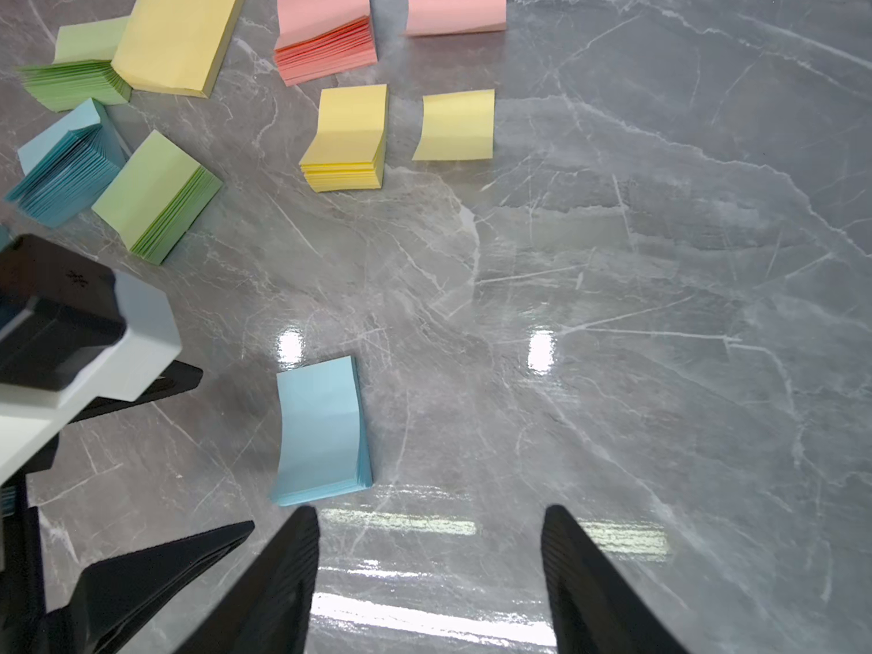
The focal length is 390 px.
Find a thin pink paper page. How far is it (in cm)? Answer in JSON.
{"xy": [456, 8], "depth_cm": 29.1}
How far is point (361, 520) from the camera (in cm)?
24.0
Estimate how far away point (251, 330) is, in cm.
27.6
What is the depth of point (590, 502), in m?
0.223
